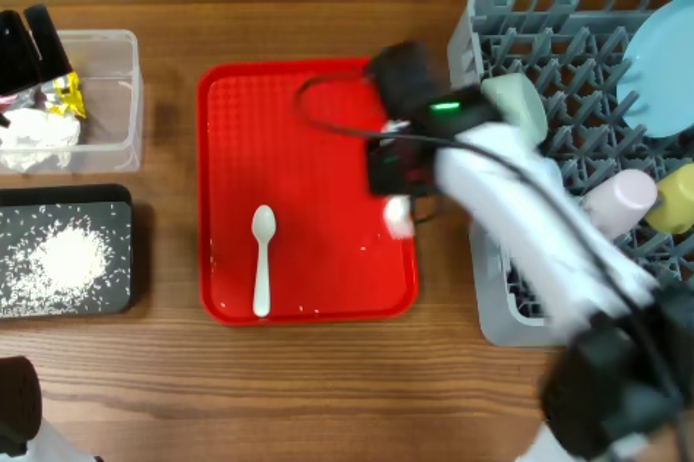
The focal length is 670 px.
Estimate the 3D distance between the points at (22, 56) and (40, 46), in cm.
2.4
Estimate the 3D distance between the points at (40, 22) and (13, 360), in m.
0.330
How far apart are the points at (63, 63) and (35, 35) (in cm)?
3.4
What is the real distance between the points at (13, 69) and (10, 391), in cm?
30.8
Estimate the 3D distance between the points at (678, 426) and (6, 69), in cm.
61.8
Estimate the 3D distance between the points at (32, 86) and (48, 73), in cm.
2.1
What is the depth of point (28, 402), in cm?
49.3
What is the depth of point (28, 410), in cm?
49.1
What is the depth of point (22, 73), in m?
0.610
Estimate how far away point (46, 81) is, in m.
0.619
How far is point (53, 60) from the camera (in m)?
0.626
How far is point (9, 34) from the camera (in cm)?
60.1
